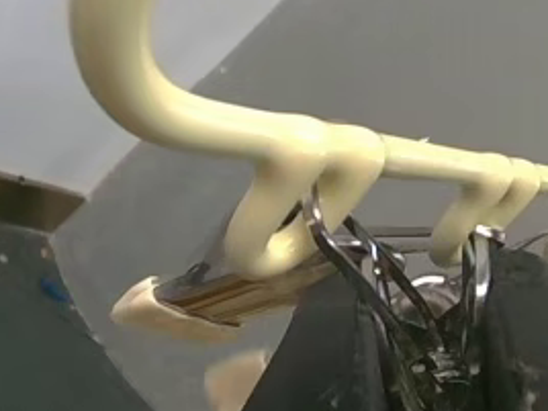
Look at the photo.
Input: Taking depth into account, what's the distance between the point at (501, 293) and the point at (127, 301)? Answer in mm. No need to be exact. Tell me briefly.
Output: Around 53 millimetres, point to point.
Input: distance camera the grey metal clip near (420, 346)
Answer in mm. No need to be exact. Tell me briefly.
Output: 91 millimetres, roughly.
